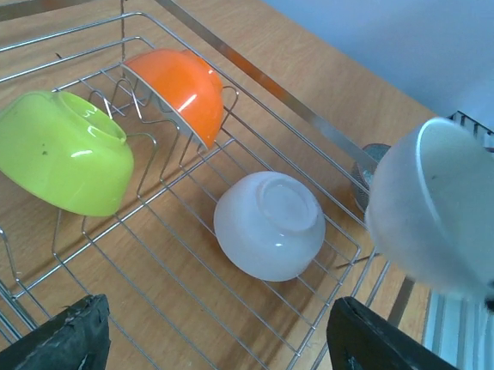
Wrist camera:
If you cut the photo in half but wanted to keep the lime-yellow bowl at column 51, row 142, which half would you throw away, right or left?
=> right
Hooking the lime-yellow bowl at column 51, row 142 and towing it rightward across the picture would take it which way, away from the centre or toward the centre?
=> toward the centre
